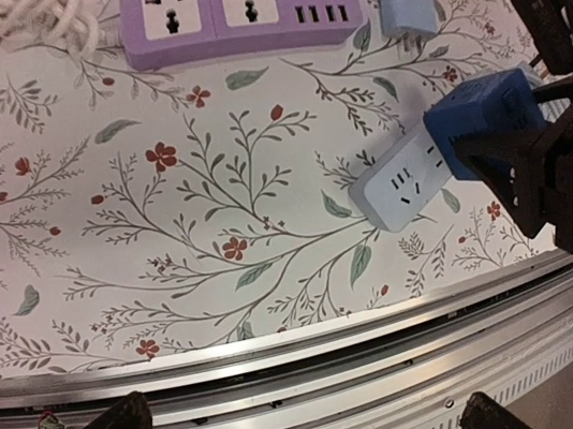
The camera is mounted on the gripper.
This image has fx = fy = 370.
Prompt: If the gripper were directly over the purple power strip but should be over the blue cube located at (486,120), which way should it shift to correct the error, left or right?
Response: right

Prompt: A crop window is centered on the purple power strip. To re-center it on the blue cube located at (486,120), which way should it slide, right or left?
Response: right

